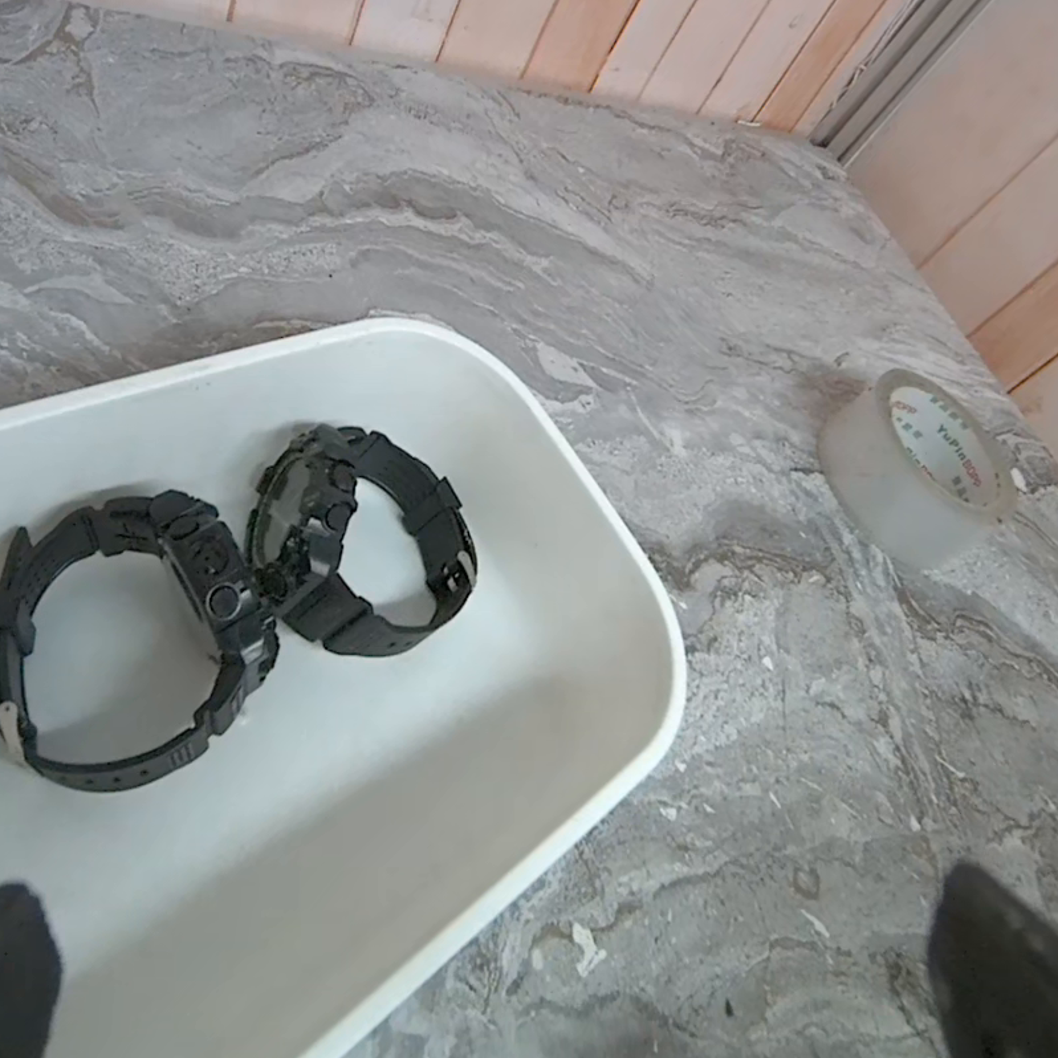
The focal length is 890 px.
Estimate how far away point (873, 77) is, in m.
0.735
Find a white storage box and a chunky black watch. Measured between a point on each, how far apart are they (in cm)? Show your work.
White storage box: pixel (261, 895), depth ≈ 24.8 cm
Chunky black watch: pixel (163, 525), depth ≈ 25.2 cm
Difference in the image plane ≈ 10.0 cm
Depth difference = 25.2 - 24.8 = 0.4 cm
Total distance = √(difference in the image plane² + depth difference²) = √(10.0² + 0.4²) = 10.0 cm
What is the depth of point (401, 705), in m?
0.298
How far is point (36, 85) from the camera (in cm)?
38.7
